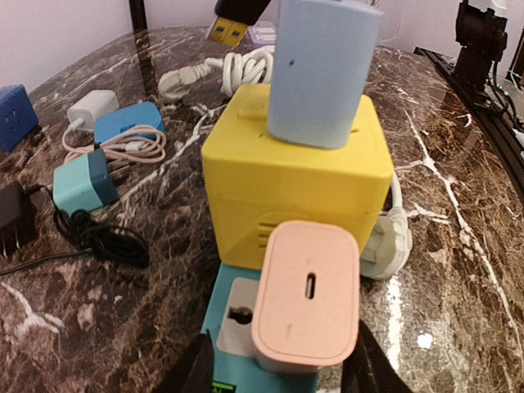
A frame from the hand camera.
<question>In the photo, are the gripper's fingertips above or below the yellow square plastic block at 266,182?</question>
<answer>below</answer>
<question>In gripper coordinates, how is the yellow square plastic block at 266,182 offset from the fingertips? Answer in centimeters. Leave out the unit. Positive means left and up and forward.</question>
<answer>-0.1, +5.7, +1.5</answer>
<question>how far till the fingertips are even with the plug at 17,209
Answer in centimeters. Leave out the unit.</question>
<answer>6.9</answer>
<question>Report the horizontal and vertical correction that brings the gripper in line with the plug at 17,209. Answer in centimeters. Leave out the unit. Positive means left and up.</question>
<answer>+17.1, +1.9</answer>
